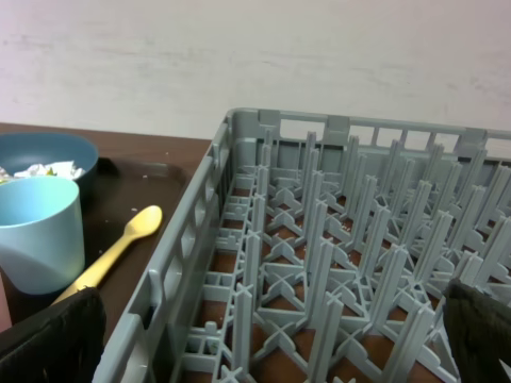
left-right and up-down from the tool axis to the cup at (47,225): 16.8 centimetres left and 6.2 centimetres down
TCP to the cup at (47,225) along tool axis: 15.3 centimetres
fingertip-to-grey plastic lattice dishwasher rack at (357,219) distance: 28.5 centimetres
